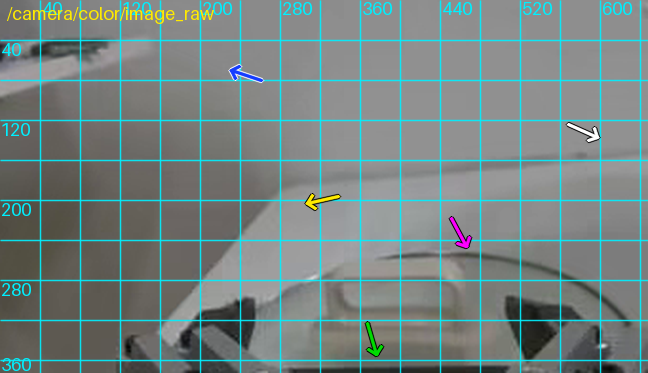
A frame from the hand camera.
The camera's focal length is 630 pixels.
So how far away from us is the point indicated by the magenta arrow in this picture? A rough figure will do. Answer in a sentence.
The distance between the camera and the point indicated by the magenta arrow comes out to 526 mm.

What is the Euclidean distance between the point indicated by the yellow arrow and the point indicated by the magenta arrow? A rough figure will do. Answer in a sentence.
In the real scene, the point indicated by the yellow arrow and the point indicated by the magenta arrow are separated by 226 mm, point to point.

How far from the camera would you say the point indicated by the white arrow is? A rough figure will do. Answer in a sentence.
The z-distance from the camera to the point indicated by the white arrow is 671 mm.

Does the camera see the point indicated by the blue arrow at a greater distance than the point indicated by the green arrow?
Yep.

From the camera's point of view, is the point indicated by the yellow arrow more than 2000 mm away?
Nope.

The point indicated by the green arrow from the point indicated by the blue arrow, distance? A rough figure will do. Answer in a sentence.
The 3D distance between the point indicated by the green arrow and the point indicated by the blue arrow comes to 469 mm.

